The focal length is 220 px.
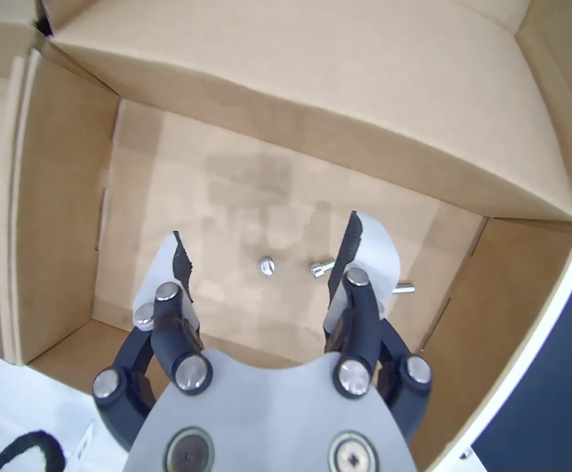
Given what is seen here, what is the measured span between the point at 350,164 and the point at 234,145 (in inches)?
3.46

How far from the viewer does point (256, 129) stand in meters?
0.145

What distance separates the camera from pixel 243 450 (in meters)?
0.045

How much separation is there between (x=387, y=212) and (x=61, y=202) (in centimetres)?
23.8

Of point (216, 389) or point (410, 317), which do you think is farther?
point (410, 317)

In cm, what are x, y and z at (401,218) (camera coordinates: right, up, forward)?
(10.3, 0.8, 16.6)

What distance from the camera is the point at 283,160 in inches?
6.46

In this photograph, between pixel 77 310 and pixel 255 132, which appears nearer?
pixel 255 132

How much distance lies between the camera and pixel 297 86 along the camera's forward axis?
0.096 m

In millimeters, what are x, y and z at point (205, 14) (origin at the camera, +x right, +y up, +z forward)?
(-34, 109, 102)

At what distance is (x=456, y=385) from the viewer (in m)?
0.142

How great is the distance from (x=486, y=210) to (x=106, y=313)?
0.333 metres

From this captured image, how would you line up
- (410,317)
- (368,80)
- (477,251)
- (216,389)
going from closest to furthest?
(216,389) → (368,80) → (477,251) → (410,317)

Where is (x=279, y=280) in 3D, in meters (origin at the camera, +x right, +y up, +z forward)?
(0.005, -0.044, 0.184)

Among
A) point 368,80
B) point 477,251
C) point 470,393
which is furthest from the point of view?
point 477,251

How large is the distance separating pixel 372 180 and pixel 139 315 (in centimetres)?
16.7

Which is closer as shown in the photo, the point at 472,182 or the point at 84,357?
the point at 472,182

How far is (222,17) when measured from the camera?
10.2 centimetres

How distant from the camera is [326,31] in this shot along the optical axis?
10.5 centimetres

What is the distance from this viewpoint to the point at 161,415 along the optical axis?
5.0cm

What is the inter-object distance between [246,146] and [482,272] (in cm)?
20.6

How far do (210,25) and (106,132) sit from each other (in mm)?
119

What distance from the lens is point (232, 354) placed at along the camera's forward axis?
200 millimetres
